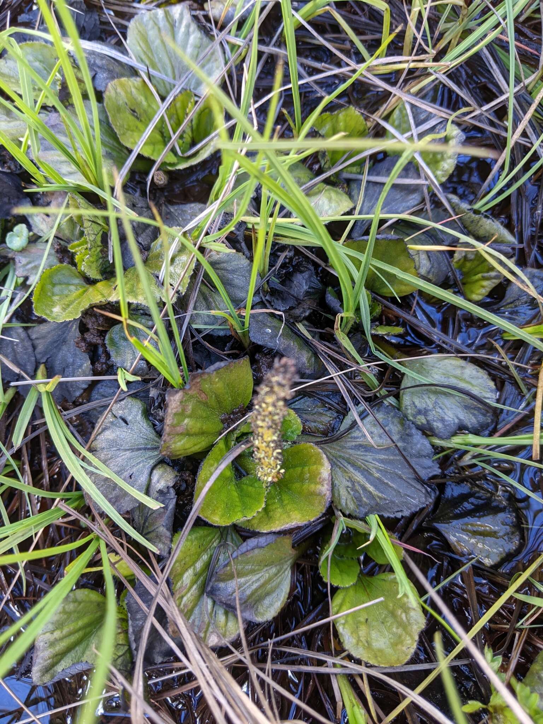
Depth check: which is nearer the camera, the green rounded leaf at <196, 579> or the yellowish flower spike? yellowish flower spike
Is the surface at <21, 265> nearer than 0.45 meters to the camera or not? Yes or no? Yes
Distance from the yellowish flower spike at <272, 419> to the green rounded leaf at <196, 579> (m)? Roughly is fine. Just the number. 0.11
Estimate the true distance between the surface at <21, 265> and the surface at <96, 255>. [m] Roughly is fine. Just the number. 0.05
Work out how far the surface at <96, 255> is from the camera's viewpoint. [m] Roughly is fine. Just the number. 0.31
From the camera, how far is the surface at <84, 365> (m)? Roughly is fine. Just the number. 0.32
